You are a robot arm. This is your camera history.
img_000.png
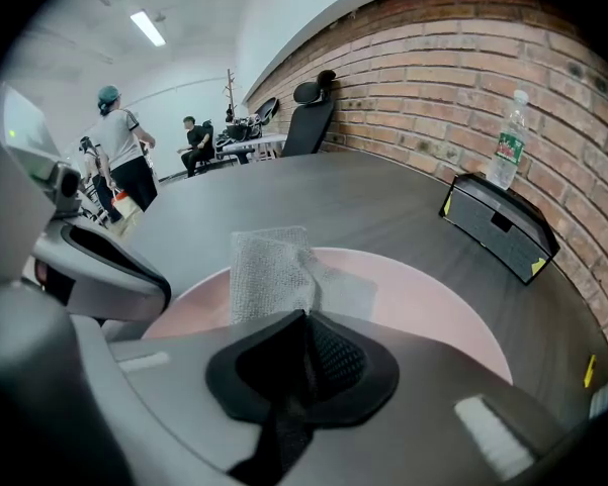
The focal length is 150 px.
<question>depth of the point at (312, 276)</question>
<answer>around 12.6 cm</answer>
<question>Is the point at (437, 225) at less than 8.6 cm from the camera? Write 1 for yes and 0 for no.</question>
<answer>0</answer>
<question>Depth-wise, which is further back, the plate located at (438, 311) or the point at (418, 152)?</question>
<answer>the point at (418, 152)</answer>
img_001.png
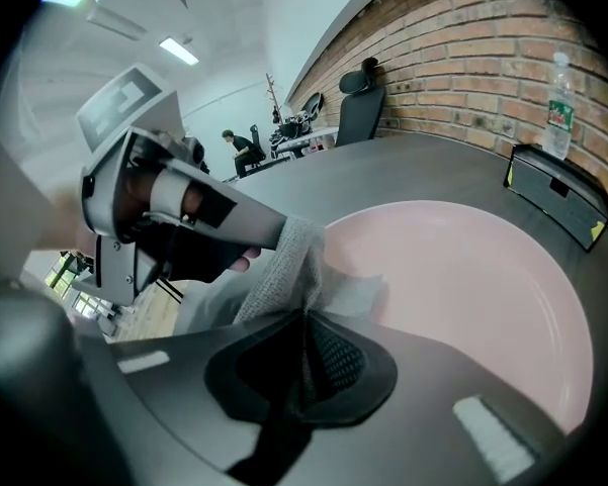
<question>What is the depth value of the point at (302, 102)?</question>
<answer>around 181.1 cm</answer>
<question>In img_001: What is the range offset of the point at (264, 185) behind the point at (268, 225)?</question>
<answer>around 28.7 cm</answer>
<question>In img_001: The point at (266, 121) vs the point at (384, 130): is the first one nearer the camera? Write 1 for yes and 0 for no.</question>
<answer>0</answer>
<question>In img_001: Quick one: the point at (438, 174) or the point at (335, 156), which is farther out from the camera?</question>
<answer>the point at (335, 156)</answer>
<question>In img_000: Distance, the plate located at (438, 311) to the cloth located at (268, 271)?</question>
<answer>around 13.7 cm</answer>
